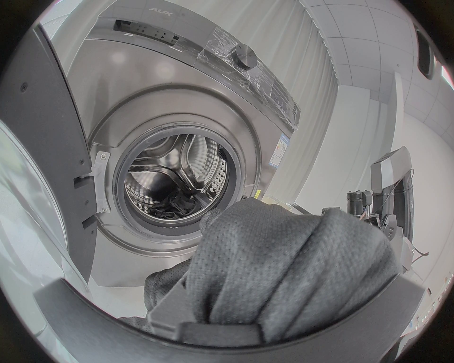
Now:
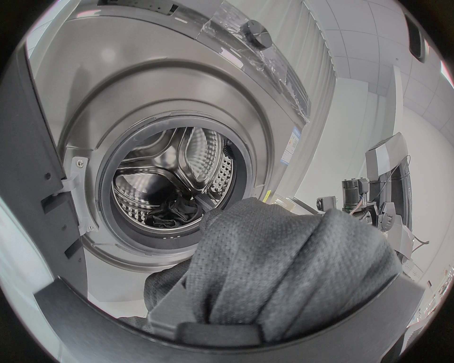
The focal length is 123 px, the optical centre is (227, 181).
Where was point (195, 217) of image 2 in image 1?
[193, 211]
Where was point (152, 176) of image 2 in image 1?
[156, 174]
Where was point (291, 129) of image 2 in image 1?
[278, 136]
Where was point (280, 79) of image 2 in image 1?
[265, 94]
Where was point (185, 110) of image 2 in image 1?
[186, 122]
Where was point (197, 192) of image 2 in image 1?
[196, 192]
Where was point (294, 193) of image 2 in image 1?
[295, 199]
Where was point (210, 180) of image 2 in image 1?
[209, 181]
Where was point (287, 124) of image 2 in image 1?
[274, 131]
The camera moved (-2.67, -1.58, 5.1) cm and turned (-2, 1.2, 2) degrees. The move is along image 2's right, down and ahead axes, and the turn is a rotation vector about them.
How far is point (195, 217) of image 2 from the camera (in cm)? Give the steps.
Same point in image 1: (193, 211)
Lens distortion: small
Corrected for the turn = (193, 211) rotated by (2, -1.2, -2) degrees = (191, 208)
Shift in y = 208 - 217 = -9 px, too small to triangulate
Depth ~ 38.5 cm
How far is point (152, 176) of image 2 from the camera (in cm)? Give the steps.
Same point in image 1: (156, 174)
Lens distortion: too large to triangulate
Depth ~ 43.4 cm
